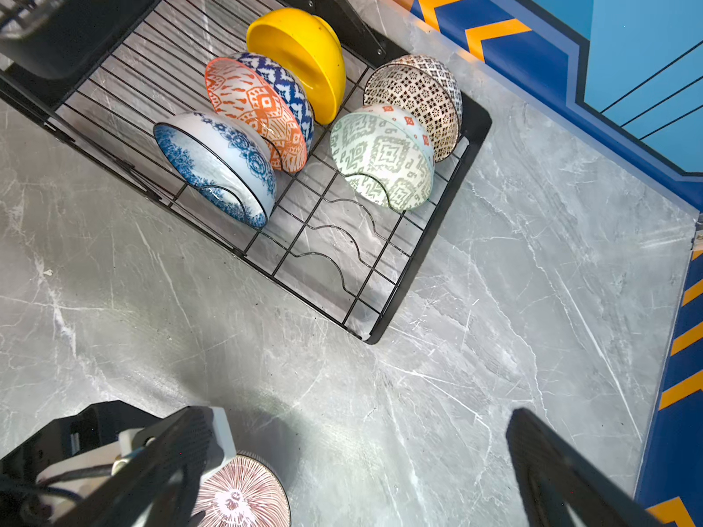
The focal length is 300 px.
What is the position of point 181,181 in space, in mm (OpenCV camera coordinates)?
(-184, -85, 328)

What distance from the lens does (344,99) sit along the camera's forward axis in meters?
0.365

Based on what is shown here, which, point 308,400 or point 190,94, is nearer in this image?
point 308,400

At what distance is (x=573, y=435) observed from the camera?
366 mm

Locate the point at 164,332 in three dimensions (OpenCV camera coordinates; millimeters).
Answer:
(-197, 68, 323)

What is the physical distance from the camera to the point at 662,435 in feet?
1.371

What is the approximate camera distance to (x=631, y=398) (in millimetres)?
382

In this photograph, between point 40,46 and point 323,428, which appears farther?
point 323,428

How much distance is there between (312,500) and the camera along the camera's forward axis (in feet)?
1.047

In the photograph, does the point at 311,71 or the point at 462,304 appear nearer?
the point at 311,71

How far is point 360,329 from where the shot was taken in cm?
34.5

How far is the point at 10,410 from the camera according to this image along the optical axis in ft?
0.974

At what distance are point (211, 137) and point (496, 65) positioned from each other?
17.40 inches

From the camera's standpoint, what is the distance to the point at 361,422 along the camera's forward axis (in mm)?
336

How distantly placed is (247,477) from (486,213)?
384mm

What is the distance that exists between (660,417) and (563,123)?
1.441ft

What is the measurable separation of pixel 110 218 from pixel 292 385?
26.2 cm
